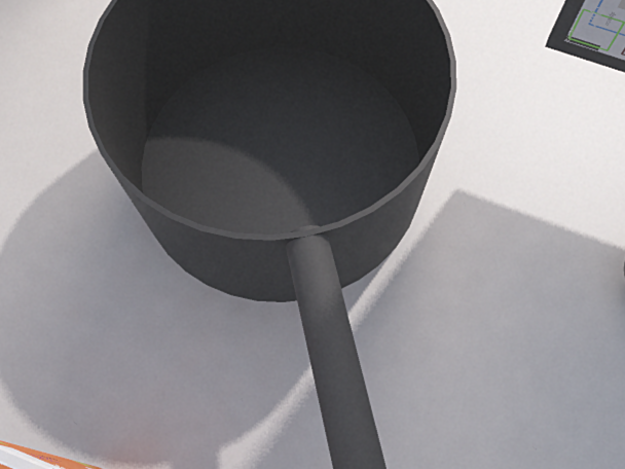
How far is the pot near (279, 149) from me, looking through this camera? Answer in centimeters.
50 cm

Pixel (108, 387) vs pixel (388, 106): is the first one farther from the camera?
no

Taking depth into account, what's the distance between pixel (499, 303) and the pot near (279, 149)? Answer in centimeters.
18 cm

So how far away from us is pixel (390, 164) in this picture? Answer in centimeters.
49 cm

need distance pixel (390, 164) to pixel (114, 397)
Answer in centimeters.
23 cm

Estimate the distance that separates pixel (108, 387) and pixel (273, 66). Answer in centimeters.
25 cm

